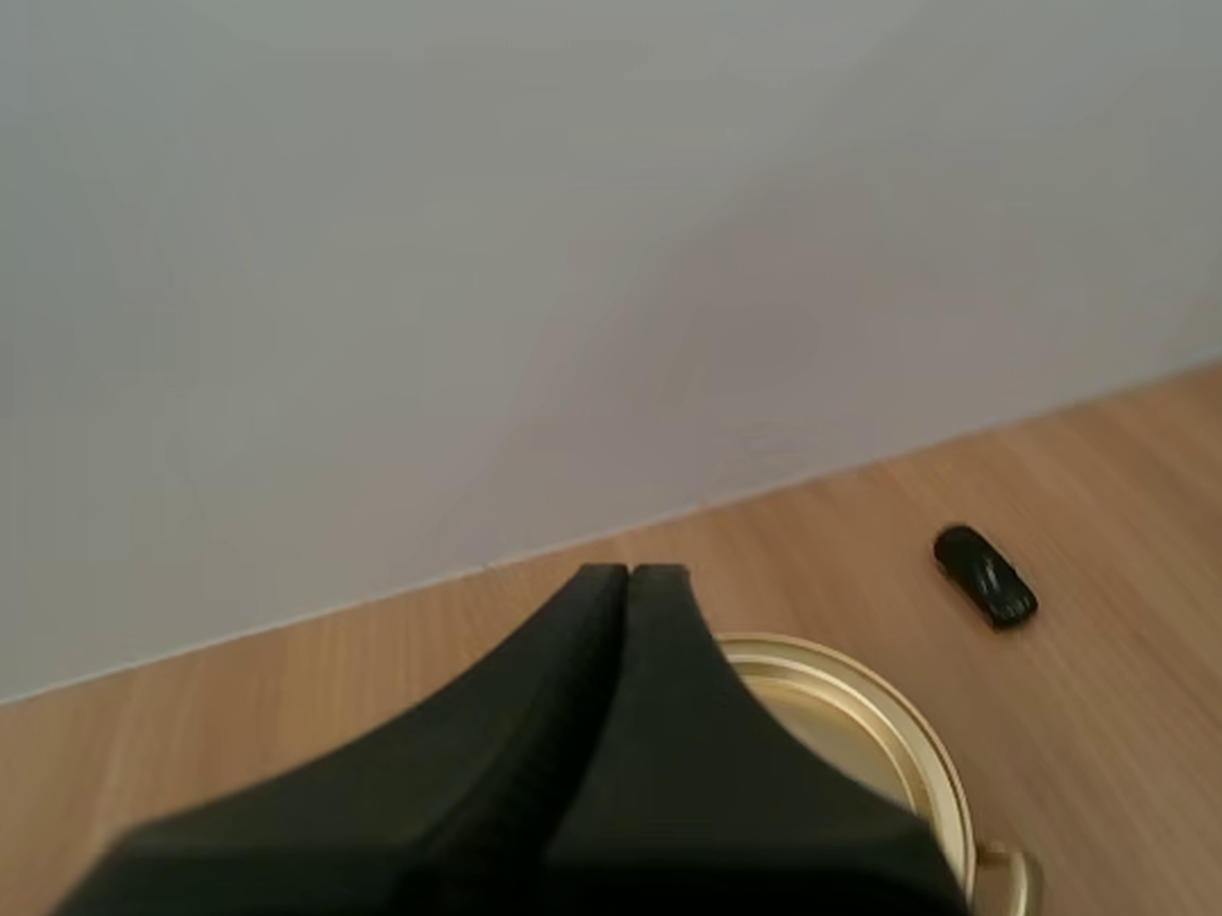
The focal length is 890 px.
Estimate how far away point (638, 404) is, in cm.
50.1
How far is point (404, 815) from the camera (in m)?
0.056
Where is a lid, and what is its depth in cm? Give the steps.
Pixel: (839, 708)
Endpoints: (759, 635), (971, 826)
Apparent span = sqrt((971 - 759)**2 + (826 - 635)**2) = 285 px
Physical span ~ 11.2 cm
Depth = focal length * physical span / apparent span = 890 * 11.2 / 285 = 35.0 cm
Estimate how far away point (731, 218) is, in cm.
45.3
